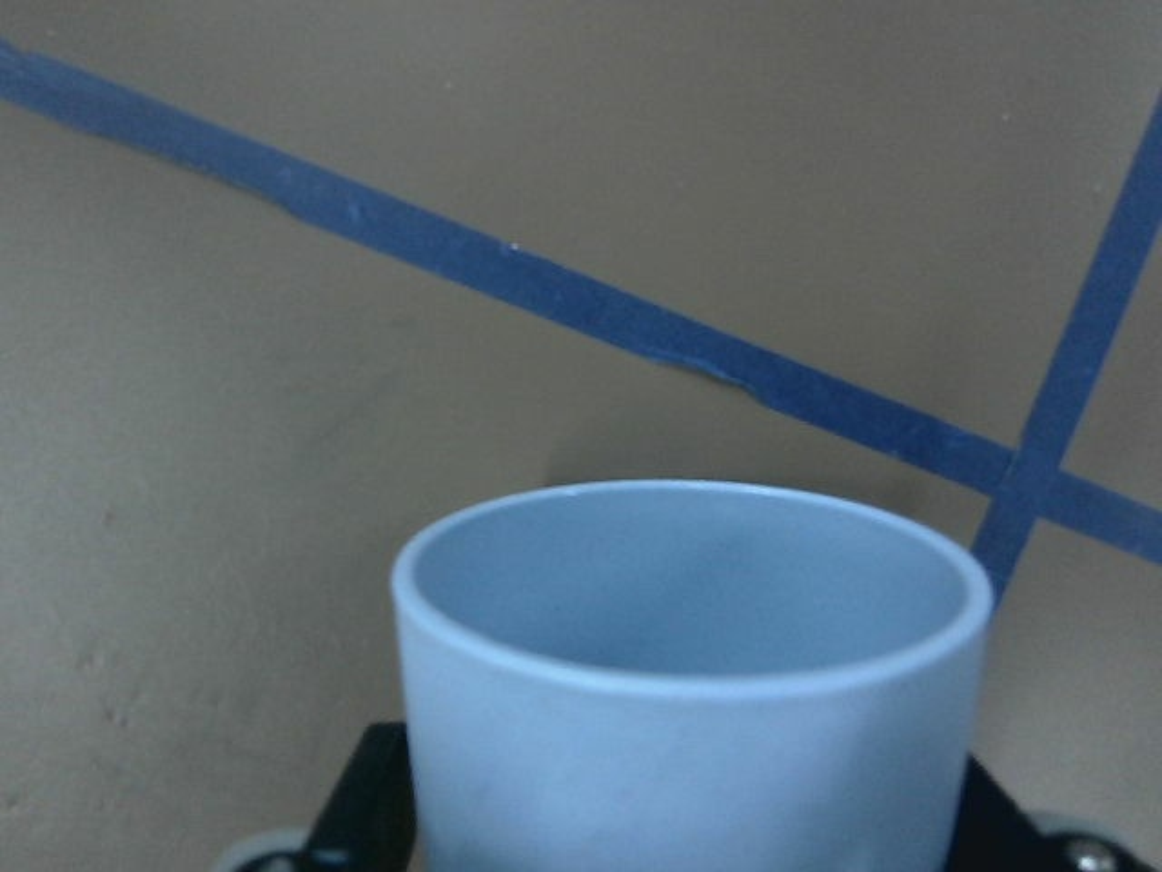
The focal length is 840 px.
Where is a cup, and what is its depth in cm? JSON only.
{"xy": [679, 645], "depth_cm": 15.3}
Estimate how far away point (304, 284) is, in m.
0.150
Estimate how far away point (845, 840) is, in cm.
10.2
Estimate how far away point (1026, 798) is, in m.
0.169
